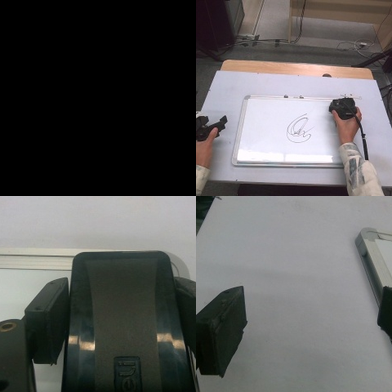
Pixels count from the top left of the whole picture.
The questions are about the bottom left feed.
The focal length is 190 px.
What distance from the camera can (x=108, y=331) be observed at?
76 millimetres

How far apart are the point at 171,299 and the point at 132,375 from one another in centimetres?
3.8

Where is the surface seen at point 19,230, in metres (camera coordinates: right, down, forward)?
(-0.066, -0.054, 0.158)

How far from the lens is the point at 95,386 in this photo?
6.7 cm

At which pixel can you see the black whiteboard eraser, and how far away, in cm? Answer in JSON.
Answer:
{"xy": [122, 328], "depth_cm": 7.6}

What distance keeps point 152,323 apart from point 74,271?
0.044m

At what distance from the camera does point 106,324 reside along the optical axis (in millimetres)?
77

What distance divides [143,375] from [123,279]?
4.2 centimetres

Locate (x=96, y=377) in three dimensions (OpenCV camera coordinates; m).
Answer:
(-0.001, 0.031, 0.068)

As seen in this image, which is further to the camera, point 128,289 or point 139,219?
point 139,219

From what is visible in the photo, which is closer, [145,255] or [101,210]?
[145,255]

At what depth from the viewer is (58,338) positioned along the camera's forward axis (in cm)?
7.9

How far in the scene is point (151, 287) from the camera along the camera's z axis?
85 mm

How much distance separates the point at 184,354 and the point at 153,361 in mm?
13

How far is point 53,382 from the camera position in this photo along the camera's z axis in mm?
96

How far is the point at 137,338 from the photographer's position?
7.4cm

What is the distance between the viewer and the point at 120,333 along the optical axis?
7.5cm

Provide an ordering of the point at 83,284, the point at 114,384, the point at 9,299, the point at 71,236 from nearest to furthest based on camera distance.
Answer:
the point at 114,384 → the point at 83,284 → the point at 9,299 → the point at 71,236
